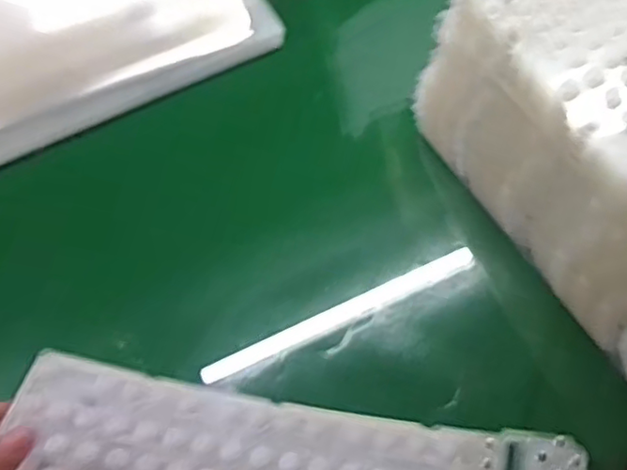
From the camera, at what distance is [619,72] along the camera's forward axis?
0.35m

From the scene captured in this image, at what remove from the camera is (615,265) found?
35.2cm

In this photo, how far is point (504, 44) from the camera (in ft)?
1.26

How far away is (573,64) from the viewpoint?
35.3 centimetres

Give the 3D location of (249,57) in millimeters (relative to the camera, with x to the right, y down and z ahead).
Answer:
(-57, -179, 650)

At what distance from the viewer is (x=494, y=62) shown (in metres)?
0.40

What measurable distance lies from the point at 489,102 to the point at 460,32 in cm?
5.4

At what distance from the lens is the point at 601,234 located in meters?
0.35

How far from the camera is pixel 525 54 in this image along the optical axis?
369 mm

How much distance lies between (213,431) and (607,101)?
0.31m

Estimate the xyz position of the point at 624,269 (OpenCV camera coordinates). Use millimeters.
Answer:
(186, 20, 342)

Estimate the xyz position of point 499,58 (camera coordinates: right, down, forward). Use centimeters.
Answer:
(12.4, -11.5, 39.1)

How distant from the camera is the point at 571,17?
0.38 metres

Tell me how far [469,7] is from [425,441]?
0.28m

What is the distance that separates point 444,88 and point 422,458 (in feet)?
0.91

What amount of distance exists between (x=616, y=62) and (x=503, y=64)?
70 mm

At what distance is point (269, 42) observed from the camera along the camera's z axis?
64.6 centimetres
